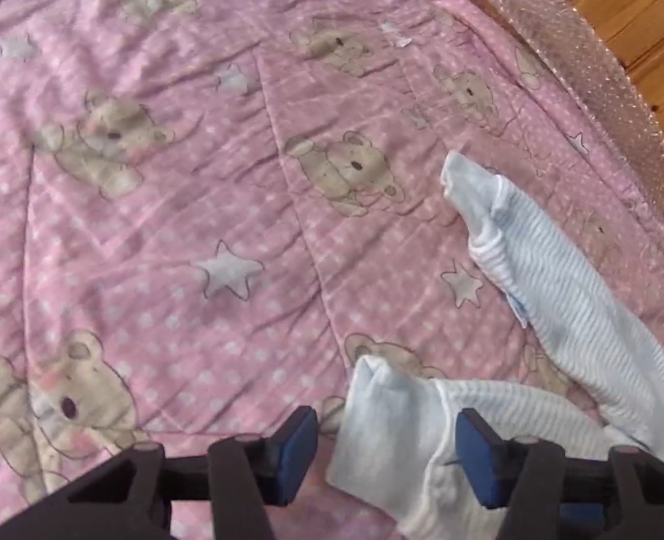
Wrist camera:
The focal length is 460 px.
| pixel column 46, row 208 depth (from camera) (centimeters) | 15.8 |
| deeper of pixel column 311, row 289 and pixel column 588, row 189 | pixel column 588, row 189 |
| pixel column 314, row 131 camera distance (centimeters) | 24.9 |
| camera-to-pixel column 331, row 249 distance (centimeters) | 21.4 |
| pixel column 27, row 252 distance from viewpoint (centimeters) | 14.7 |
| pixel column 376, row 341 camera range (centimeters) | 20.1 |
